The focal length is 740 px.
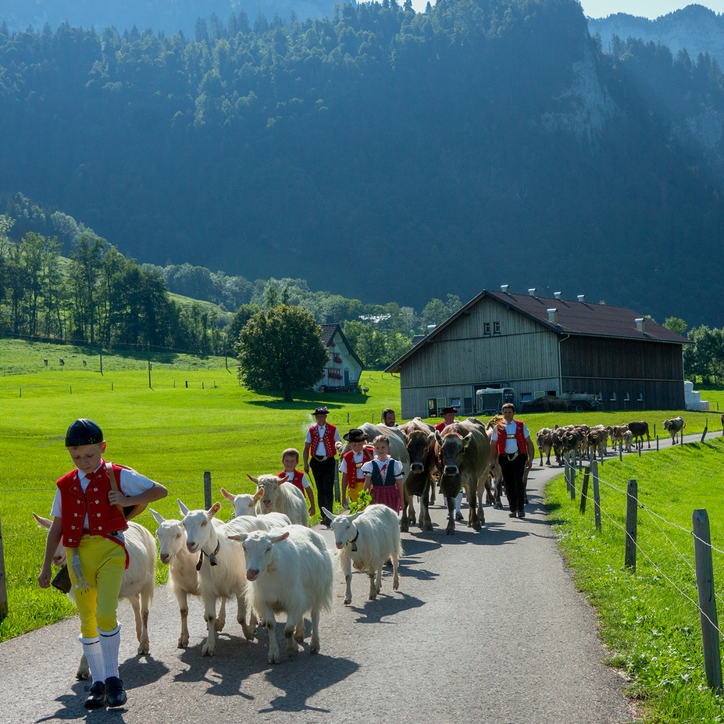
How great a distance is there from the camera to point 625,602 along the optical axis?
918cm

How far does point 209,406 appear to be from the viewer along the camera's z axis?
234 feet

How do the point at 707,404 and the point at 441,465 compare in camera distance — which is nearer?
the point at 441,465

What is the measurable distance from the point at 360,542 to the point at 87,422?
17.0ft

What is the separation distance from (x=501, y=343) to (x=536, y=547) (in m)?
48.8

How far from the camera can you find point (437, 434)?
57.4 ft

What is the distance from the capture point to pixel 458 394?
63.4m

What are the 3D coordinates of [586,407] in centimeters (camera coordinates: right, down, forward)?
(1789, 362, 5867)

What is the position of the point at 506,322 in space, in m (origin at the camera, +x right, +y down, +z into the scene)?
(12.09, -3.25, 61.76)

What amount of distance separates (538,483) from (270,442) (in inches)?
856

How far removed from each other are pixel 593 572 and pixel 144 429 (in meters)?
46.0

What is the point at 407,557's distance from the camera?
1339cm

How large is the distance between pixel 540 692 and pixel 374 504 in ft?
18.7

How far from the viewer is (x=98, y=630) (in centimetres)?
612

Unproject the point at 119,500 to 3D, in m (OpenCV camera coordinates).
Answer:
(-2.00, 1.14, 6.06)

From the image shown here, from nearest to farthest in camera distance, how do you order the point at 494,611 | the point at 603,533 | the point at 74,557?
the point at 74,557, the point at 494,611, the point at 603,533

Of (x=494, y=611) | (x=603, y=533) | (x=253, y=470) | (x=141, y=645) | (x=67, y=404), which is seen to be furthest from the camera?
(x=67, y=404)

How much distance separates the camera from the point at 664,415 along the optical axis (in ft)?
193

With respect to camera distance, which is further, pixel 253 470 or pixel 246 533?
pixel 253 470

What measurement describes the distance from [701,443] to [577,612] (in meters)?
40.2

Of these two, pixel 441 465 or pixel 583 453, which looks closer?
pixel 441 465

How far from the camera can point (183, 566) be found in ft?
27.3

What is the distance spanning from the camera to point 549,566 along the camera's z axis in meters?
12.2
